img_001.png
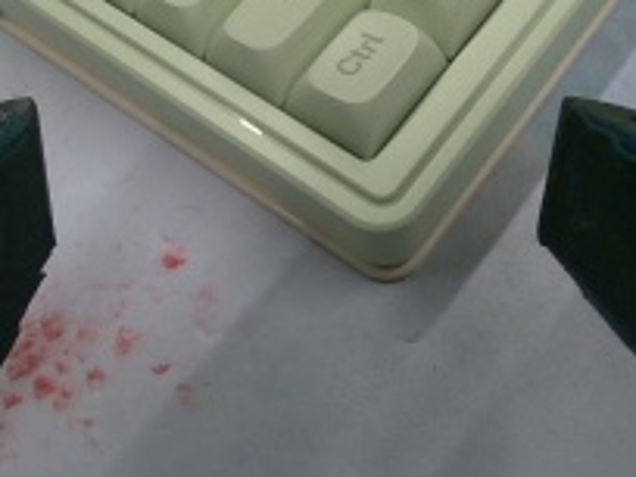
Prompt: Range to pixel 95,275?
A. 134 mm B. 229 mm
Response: A. 134 mm

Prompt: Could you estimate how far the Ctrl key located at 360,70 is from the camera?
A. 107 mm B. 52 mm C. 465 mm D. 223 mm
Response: A. 107 mm

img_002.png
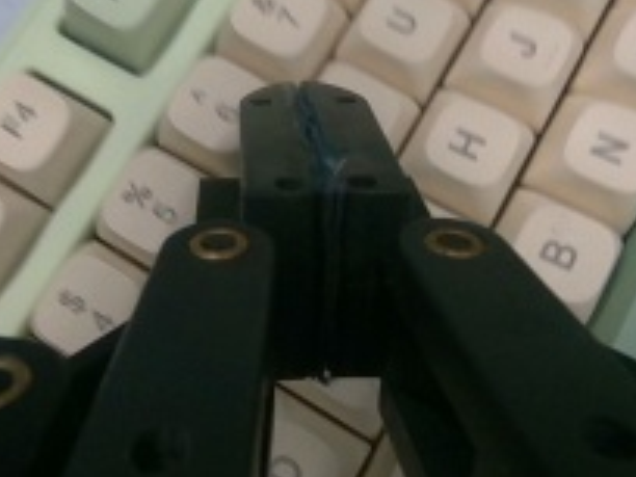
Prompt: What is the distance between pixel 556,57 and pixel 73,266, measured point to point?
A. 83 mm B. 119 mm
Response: A. 83 mm

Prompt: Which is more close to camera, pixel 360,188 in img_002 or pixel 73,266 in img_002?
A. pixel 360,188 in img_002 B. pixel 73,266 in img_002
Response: A. pixel 360,188 in img_002

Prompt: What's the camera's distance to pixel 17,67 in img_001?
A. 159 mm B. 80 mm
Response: A. 159 mm

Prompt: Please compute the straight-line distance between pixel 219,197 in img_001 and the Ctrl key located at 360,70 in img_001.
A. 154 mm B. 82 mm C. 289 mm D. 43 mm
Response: D. 43 mm

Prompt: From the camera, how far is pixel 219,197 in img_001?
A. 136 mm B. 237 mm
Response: A. 136 mm

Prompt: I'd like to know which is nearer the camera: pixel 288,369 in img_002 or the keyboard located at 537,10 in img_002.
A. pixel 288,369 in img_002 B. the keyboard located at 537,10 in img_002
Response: A. pixel 288,369 in img_002

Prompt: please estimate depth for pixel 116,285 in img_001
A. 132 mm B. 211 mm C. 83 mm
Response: A. 132 mm

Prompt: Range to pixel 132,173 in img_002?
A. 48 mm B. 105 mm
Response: B. 105 mm

